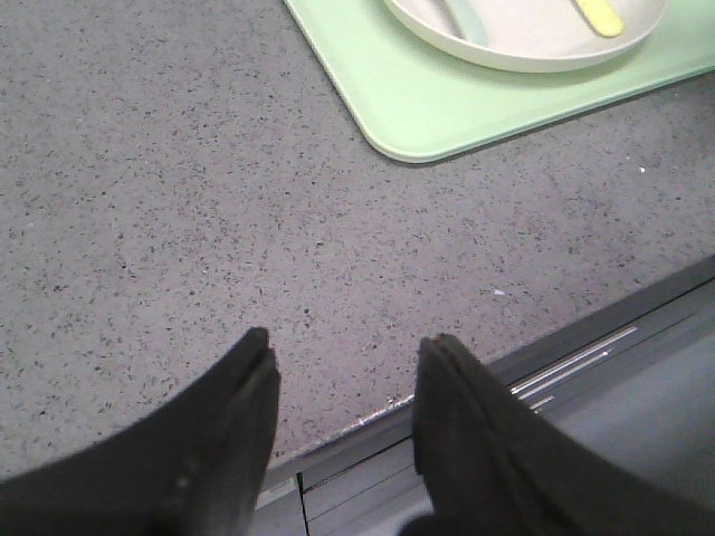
(1) How much more distant from the viewpoint is the spot at pixel column 358, row 65 than the spot at pixel column 255, row 271? Use cm. Answer in a sentence.
Solution: Along the viewing axis, the spot at pixel column 358, row 65 lies beyond the spot at pixel column 255, row 271 by 8.7 cm.
(2) How much more distant from the viewpoint is the spot at pixel column 79, row 82 than the spot at pixel column 246, row 341? Use cm. Answer in a sentence.
Solution: Along the viewing axis, the spot at pixel column 79, row 82 lies beyond the spot at pixel column 246, row 341 by 25.3 cm.
(3) How much more distant from the viewpoint is the spot at pixel column 389, row 34 than the spot at pixel column 430, row 408? Use cm. Answer in a sentence.
Solution: Along the viewing axis, the spot at pixel column 389, row 34 lies beyond the spot at pixel column 430, row 408 by 28.7 cm.
(4) Find the depth of the spot at pixel column 608, row 94. Use cm. Answer in a sentence.
Solution: The estimated depth of the spot at pixel column 608, row 94 from the camera is 36.9 cm.
(5) What's the spatial distance between the spot at pixel column 358, row 65 and the spot at pixel column 608, row 94? Use cm. Answer in a sentence.
Solution: The distance from the spot at pixel column 358, row 65 to the spot at pixel column 608, row 94 is 16.9 cm.
(6) I need the actual distance from the spot at pixel column 430, row 408 to the spot at pixel column 246, row 341, not the on-screen one. Use cm. Answer in a sentence.
Solution: The spot at pixel column 430, row 408 and the spot at pixel column 246, row 341 are 4.0 cm apart.
